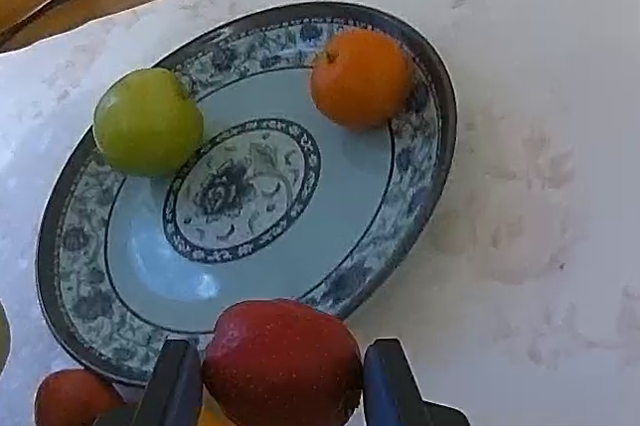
If the photo were a map with north at the top, would the apple at x=143, y=122 be south of the red fruit at x=281, y=368?
Answer: no
A hand sweeping in sideways from the right side of the frame would come level with which one first, the round orange fruit at x=364, y=69 or the apple at x=143, y=122?
Answer: the round orange fruit
Imagine walking toward the camera from a point far beyond both objects along its line of sight. Which would you reach second, the red fruit at x=281, y=368 or the apple at x=143, y=122?
Answer: the red fruit
Tap the apple at x=143, y=122 on its side nearest the round orange fruit at x=364, y=69. Does it scoot right or left as the camera sees it?
Answer: left
If a grayscale depth render shows close things white and distant things black, which would be whiter, the red fruit at x=281, y=368 or the round orange fruit at x=364, y=69?
Answer: the red fruit
